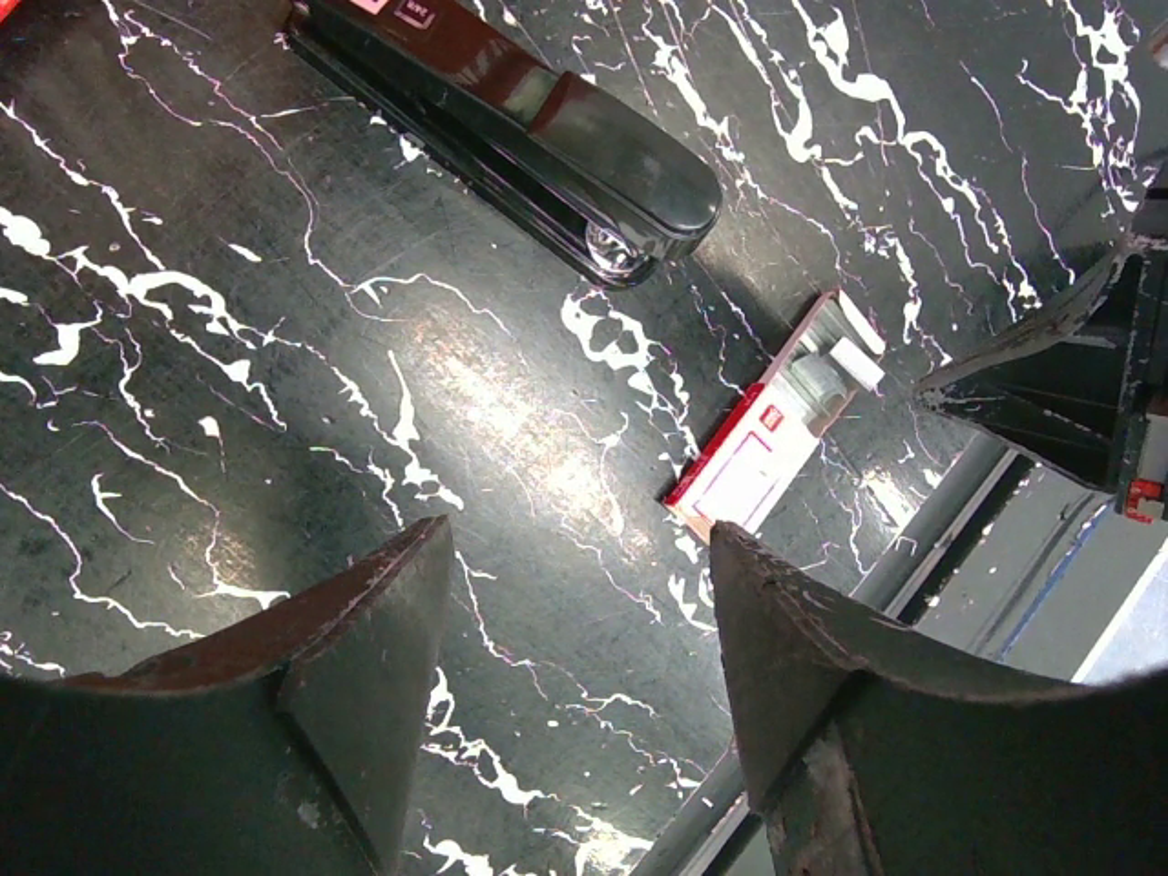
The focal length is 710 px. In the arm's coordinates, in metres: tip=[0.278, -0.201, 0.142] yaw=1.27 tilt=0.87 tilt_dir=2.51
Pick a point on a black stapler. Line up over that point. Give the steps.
Black stapler: at (577, 168)
Going straight down, the gripper lands at: (454, 476)
Offset right in the image: about 0.023 m
Offset up in the image: about 0.098 m
Image right, in the arm's axes = (cos(yaw), sin(yaw)) = (cos(1.27), sin(1.27)) = (0.296, 0.955)
Image up, in the arm's axes = (-sin(yaw), cos(yaw)) = (-0.955, 0.296)
Move = offset right * image right + offset up * image up = 0.023 * (0.296, 0.955) + 0.098 * (-0.955, 0.296) = (-0.087, 0.051) m
Goal = tip + move = (0.278, -0.201) + (-0.087, 0.051) = (0.191, -0.150) m
Distance to move = sqrt((-0.087)^2 + 0.051^2) = 0.101 m
Already lined up (within 0.02 m)? 0.101 >= 0.02, so no
